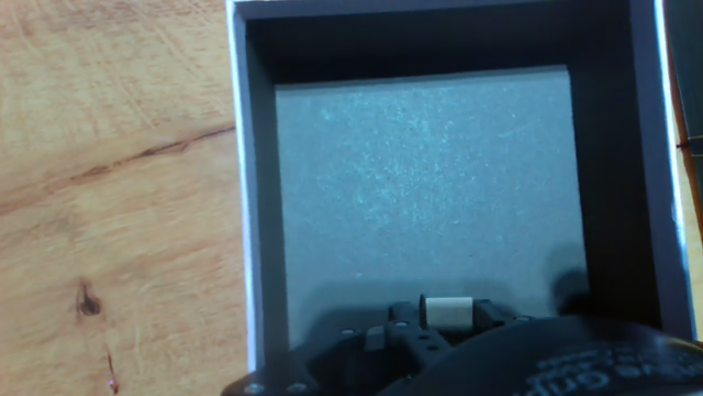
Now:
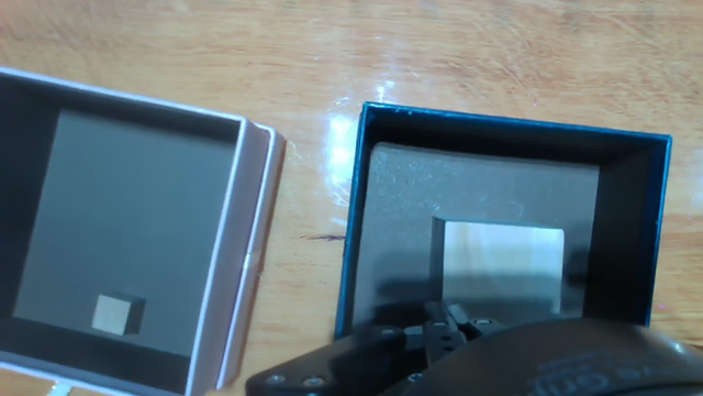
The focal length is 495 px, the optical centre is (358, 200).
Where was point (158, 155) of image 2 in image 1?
[419, 107]
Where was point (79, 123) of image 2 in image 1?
[305, 94]
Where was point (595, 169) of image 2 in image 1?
out of view
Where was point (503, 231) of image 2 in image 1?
out of view
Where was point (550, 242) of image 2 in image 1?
out of view
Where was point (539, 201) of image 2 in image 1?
out of view
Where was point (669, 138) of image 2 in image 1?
out of view
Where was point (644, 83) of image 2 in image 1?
out of view
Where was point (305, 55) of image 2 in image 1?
out of view
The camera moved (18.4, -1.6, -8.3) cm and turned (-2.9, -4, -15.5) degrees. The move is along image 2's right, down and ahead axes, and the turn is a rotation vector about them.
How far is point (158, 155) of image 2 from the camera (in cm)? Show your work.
In image 1: (419, 107)
Lens distortion: small
With the camera's turn undone = (419, 107) rotated by (2.9, 4, 15.5) degrees = (482, 105)
Parallax in x = 482 - 158 = 324 px
Pixels from centre = 482 - 358 = 124 px
Depth = (focal length * move right - pixels from centre * move ahead) / parallax = (495 * 18.4 - 124 * (-8.3)) / 324 = (9108 - (-1029.2)) / 324 = 10137.2 / 324 = 31.3 cm
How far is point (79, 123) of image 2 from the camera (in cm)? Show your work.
In image 1: (305, 94)
Lens distortion: small
With the camera's turn undone = (305, 94) rotated by (2.9, 4, 15.5) degrees = (373, 62)
Parallax in x = 373 - 79 = 294 px
Pixels from centre = 373 - 358 = 15 px
Depth = (focal length * move right - pixels from centre * move ahead) / parallax = (495 * 18.4 - 15 * (-8.3)) / 294 = (9108 - (-124.5)) / 294 = 9232.5 / 294 = 31.4 cm
